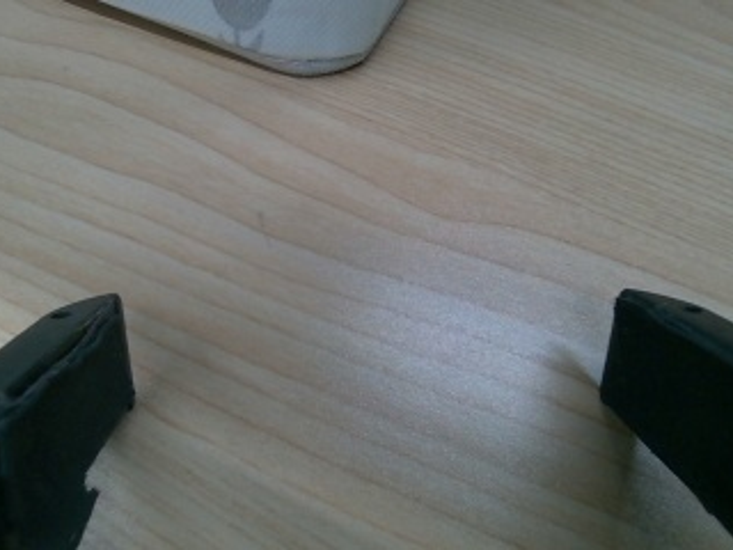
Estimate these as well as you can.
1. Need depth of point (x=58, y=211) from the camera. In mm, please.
110mm
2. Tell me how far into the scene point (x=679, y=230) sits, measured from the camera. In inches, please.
4.8in
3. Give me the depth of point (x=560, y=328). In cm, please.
10.8cm
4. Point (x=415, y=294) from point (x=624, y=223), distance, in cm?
5.3cm
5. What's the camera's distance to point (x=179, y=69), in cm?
13.3cm
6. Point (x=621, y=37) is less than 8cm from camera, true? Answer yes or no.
no
